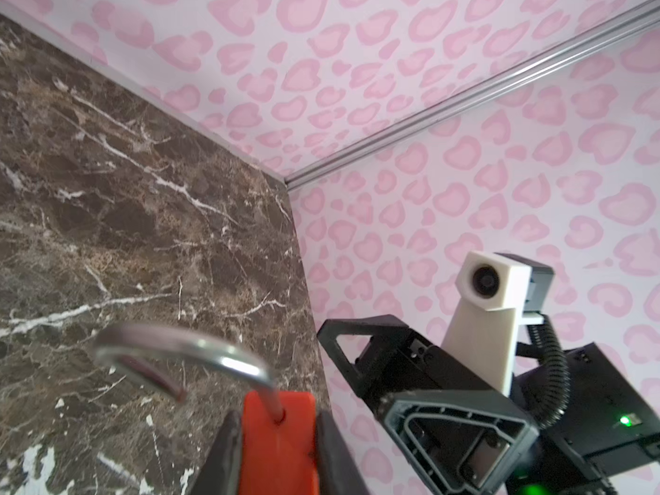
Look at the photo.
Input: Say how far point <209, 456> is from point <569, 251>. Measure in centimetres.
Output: 78.1 centimetres
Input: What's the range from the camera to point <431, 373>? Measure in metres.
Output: 0.238 metres
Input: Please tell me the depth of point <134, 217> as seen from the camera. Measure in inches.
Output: 14.1 inches
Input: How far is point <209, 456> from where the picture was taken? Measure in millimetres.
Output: 71 millimetres
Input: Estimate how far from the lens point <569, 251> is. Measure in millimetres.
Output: 691 millimetres
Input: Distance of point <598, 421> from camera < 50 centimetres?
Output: Yep
